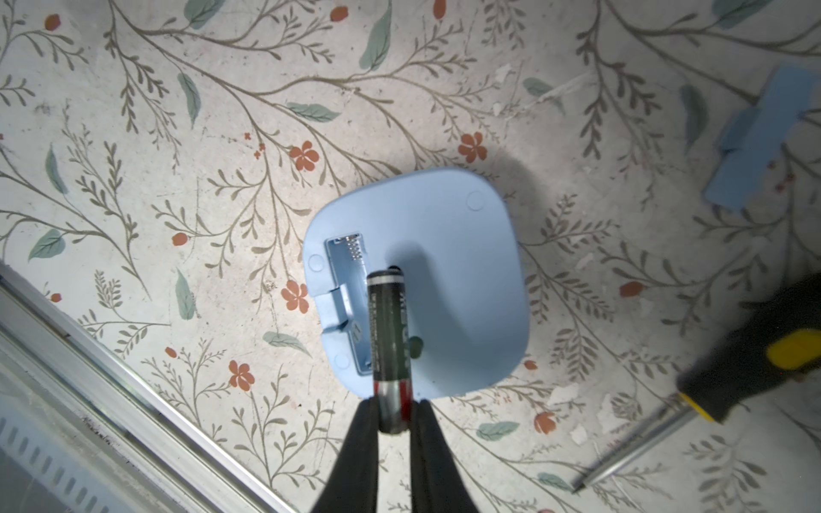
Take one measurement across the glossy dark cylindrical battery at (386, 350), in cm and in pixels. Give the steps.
Actual size ≈ 1.2 cm
Opposite edges: (371, 351), (409, 349)
Size in the image = √((409 - 371)² + (351 - 349)²) = 38 px
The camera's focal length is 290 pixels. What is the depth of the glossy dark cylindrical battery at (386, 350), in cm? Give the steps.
Distance from the camera = focal length · actual size / size in the image = 290 · 1.2 / 38 = 9.2 cm
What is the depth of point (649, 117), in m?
0.134
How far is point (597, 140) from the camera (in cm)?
13.8
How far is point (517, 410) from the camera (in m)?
0.164
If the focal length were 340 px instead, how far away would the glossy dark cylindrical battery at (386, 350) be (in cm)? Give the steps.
Distance from the camera = focal length · actual size / size in the image = 340 · 1.2 / 38 = 10.7 cm
